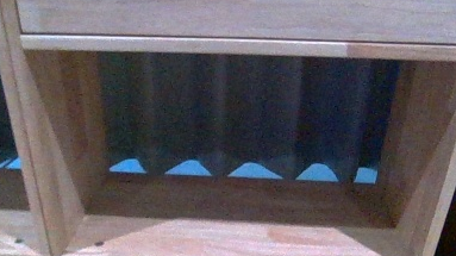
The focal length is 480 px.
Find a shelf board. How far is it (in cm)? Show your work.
Pixel: (241, 226)
Edge pixels: (83, 218), (395, 235)
Span in pixels = √((395 - 83)² + (235 - 218)²) = 312 px
Actual span ≈ 54.9 cm
Distance from the camera = focal length · actual span / span in pixels = 480 · 54.9 / 312 = 84.5 cm
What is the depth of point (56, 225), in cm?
76.3
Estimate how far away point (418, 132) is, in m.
0.722
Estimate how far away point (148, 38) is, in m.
0.545
